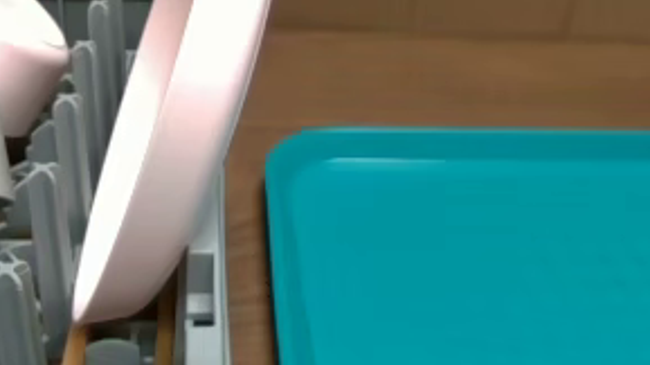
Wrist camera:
[INFO] nearer the camera, the plate at (181, 107) or point (516, 361): The plate at (181, 107)
[INFO] depth to point (183, 354): 19 centimeters
[INFO] point (468, 321) z distance from camera: 35 centimeters
[INFO] point (639, 122) minus point (552, 330) depth: 18 centimeters
